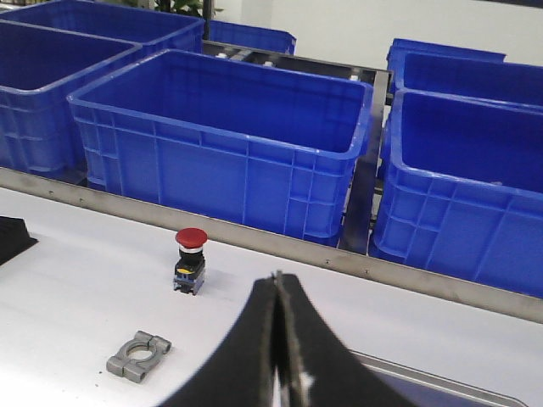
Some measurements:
The depth of the surface at 485,110 is 74.6 cm.
The depth of the surface at 523,311 is 56.0 cm.
The distance from the surface at 542,108 to the surface at 391,209 is 40.7 cm.
Measured point to point, the surface at 523,311 and the surface at 132,226 are 56.8 cm apart.
